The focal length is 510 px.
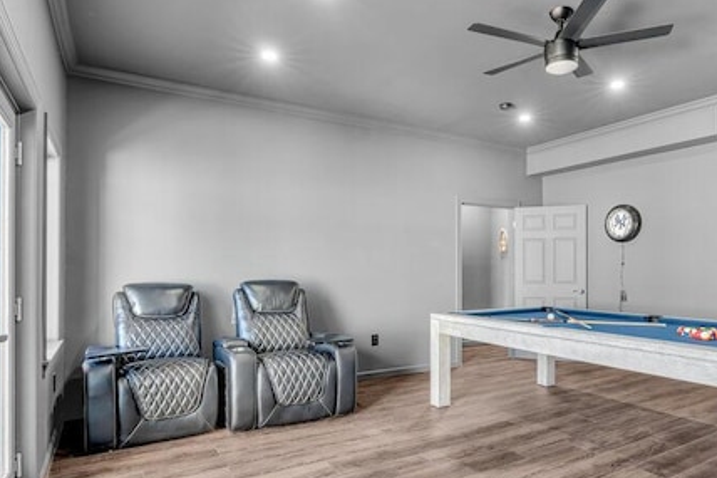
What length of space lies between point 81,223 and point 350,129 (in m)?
2.59

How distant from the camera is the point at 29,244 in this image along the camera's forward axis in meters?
2.67

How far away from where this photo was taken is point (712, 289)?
467 centimetres

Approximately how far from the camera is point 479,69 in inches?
161

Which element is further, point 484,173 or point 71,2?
point 484,173

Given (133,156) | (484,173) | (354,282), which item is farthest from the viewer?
(484,173)

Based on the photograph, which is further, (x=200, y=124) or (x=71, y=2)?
(x=200, y=124)

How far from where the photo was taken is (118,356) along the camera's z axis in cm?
355

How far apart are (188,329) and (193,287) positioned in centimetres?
50

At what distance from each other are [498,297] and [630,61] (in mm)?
4796

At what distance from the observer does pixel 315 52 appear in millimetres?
3919

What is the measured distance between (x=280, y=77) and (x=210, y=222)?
1384 mm

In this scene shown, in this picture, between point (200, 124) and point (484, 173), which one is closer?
point (200, 124)

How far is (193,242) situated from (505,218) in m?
5.13

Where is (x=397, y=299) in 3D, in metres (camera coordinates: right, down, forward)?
(0.45, 0.67, 5.59)

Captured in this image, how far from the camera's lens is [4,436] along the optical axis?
8.15 ft

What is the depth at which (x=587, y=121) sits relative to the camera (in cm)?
537

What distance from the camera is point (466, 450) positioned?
3143 mm

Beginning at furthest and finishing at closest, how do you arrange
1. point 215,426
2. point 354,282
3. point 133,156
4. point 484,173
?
point 484,173 > point 354,282 > point 133,156 > point 215,426

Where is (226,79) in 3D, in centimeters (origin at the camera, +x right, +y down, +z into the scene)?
(-106, -131, 453)

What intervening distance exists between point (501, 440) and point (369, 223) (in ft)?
9.18

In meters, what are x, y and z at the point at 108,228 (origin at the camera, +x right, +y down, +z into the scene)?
(-1.96, -0.07, 4.40)

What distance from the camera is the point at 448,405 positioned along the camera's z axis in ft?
13.6
